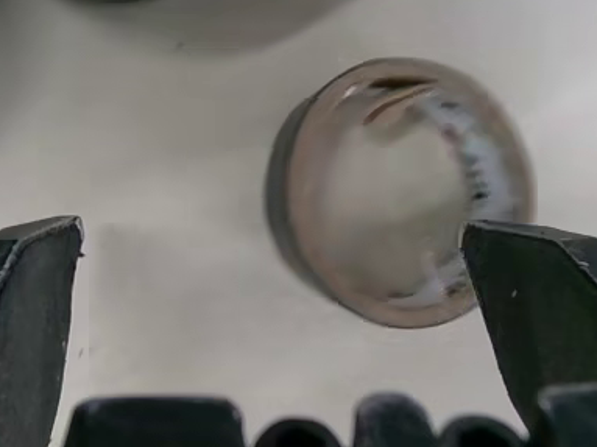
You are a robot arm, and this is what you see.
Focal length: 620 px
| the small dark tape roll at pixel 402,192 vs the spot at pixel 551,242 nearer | spot at pixel 551,242 |
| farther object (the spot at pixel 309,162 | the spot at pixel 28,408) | spot at pixel 309,162 |
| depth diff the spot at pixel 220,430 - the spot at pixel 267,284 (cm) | -7 |
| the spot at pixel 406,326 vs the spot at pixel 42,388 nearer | spot at pixel 42,388 |
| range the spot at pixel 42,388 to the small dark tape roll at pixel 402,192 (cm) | 8 |
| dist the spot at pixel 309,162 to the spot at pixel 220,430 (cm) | 7 |
